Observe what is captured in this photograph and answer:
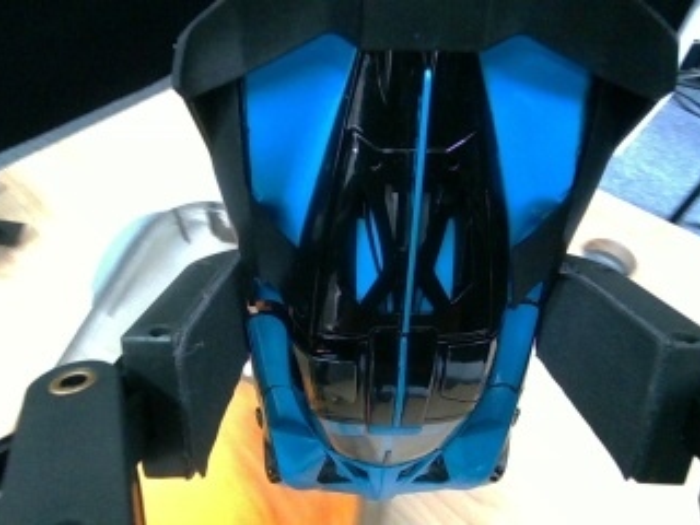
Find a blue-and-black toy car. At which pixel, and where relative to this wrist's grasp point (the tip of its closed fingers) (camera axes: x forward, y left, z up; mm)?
(399, 239), offset (-33, 0, 12)

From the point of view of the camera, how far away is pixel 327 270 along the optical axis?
83 mm

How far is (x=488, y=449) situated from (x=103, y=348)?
0.353m

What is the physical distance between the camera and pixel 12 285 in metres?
0.417

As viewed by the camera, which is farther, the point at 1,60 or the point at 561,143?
the point at 1,60

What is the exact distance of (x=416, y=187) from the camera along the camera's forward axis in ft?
0.249

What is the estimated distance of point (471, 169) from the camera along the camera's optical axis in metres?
0.076

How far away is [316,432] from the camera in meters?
0.100

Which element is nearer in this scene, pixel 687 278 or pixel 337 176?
pixel 337 176

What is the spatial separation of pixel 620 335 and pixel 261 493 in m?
0.285

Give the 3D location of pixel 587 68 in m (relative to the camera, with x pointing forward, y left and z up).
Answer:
(0.069, -0.035, 0.028)

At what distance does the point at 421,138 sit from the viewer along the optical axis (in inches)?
2.87

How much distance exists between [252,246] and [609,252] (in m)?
0.444

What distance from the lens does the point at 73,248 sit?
17.54 inches

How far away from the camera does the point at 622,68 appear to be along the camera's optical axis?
0.069 m

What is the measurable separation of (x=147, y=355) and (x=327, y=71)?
1.94 inches

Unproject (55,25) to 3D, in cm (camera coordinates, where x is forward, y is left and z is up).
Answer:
(81.2, 51.0, 41.1)

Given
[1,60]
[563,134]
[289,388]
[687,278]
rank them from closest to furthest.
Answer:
[563,134], [289,388], [687,278], [1,60]
